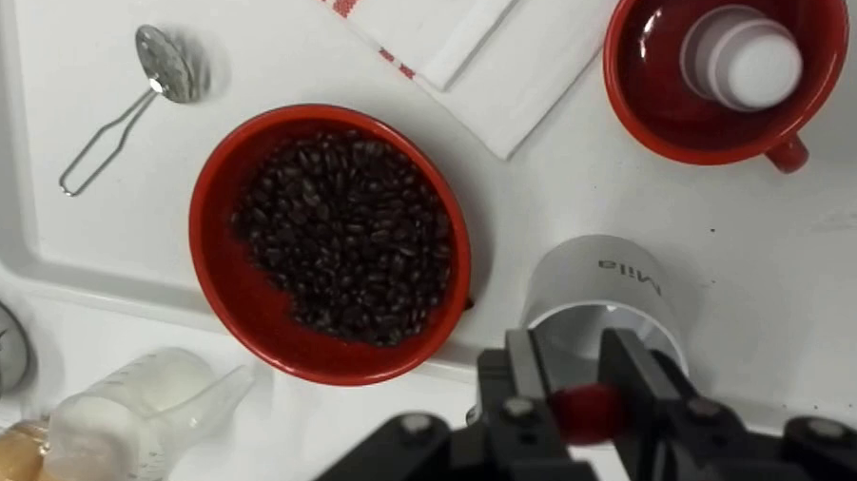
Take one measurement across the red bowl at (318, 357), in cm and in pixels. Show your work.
Physical size ≈ 16.1 cm
Edge pixels: (223, 139), (435, 351)
Apparent size = √((435 - 223)² + (351 - 139)²) = 300 px
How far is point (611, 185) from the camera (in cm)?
38.8
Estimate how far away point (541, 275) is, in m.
0.381
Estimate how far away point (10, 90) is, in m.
0.451
